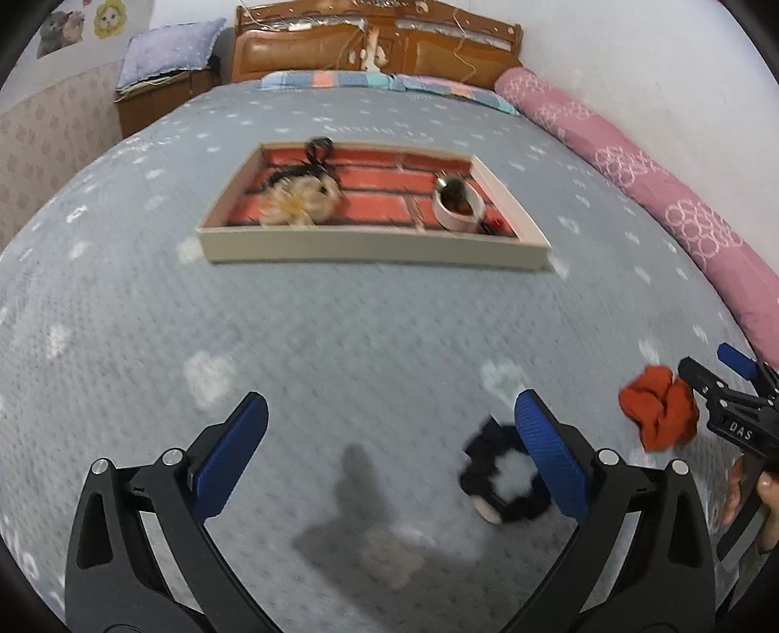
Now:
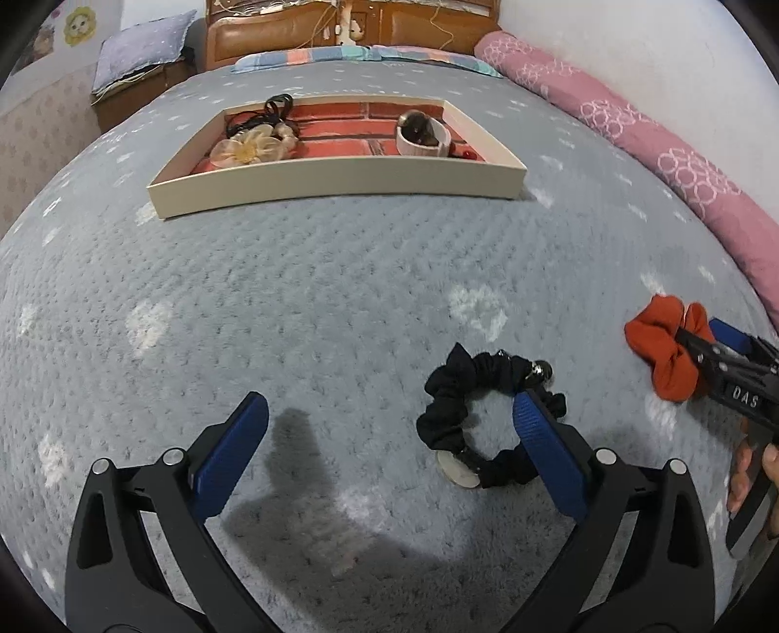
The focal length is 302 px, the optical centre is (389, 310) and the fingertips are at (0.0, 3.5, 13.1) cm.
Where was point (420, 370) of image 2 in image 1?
[459, 433]
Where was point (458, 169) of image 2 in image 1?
[492, 247]
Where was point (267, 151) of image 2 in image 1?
[315, 206]
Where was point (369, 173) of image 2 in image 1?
[413, 246]
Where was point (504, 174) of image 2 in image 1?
[532, 251]
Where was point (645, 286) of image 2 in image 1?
[641, 353]
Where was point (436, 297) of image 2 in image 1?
[471, 371]
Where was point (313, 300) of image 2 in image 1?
[372, 370]
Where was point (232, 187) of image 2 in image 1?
[286, 245]
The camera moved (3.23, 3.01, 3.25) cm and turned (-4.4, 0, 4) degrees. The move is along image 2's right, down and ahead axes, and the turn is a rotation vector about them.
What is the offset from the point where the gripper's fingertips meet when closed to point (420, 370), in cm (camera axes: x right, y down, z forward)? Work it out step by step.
Same point in image 1: (459, 433)
Lens distortion: too large to triangulate
Depth ≈ 14.1 cm
Right of the camera = (x − centre x) × depth ÷ focal length = (420 − 389) × 14.1 ÷ 302 = 1.4 cm
Down from the camera = (y − centre y) × depth ÷ focal length = (370 − 310) × 14.1 ÷ 302 = 2.8 cm
From the fingertips = (right, down, depth) − fingertips = (1.4, 2.8, 14.1) − (0.0, 3.5, 13.1) = (1.4, -0.7, 1.0) cm
Between the fingers? maybe
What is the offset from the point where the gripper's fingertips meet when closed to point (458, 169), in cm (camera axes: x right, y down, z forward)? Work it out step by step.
Same point in image 1: (492, 247)
Lens distortion: too large to triangulate
Depth ≈ 22.1 cm
Right of the camera ≈ 5.5 cm
Down from the camera ≈ -11.4 cm
From the fingertips = (right, down, depth) − fingertips = (5.5, -11.4, 22.1) − (0.0, 3.5, 13.1) = (5.5, -14.9, 9.0) cm
Between the fingers? no
